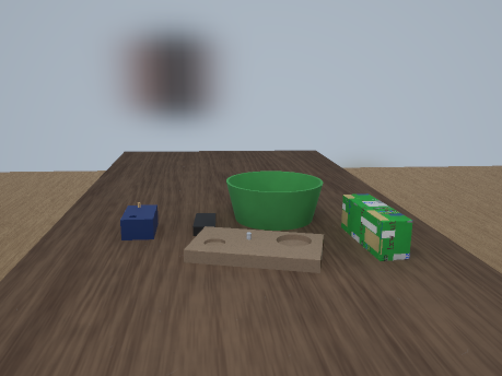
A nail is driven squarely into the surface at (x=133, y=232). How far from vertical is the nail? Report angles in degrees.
90 deg
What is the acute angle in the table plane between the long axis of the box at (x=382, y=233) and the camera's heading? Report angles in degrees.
10 deg
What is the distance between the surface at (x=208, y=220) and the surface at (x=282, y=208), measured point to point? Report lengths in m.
0.106 m
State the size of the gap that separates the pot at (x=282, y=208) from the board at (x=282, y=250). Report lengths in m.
0.043 m
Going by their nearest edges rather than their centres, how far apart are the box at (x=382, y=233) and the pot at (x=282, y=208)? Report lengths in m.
0.035 m
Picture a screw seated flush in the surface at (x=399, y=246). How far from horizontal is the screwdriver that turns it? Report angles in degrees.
0 deg
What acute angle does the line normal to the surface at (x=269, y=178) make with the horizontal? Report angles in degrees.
13 deg
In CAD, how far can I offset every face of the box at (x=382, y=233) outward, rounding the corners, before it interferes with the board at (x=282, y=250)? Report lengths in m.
0.049 m
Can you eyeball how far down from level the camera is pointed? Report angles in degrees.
14 deg
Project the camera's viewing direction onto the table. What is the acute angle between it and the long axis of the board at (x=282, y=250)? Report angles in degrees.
79 deg
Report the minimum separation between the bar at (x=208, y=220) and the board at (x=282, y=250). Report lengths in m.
0.006 m
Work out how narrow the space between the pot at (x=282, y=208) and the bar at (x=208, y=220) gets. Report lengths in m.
0.027 m
